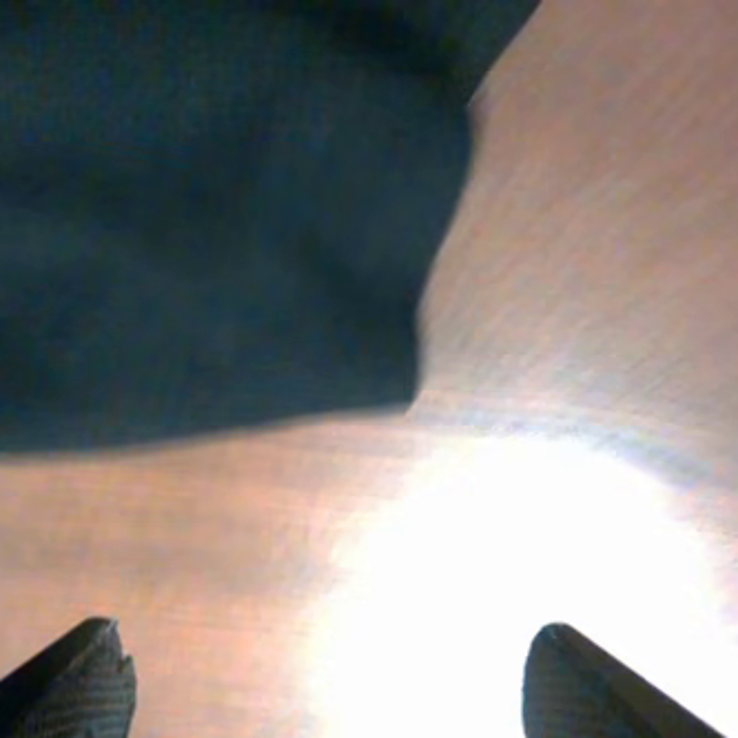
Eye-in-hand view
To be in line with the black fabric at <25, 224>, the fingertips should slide 3.6 in to the left.
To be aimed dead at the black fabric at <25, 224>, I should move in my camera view up.
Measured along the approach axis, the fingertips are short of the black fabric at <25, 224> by 5.7 in.
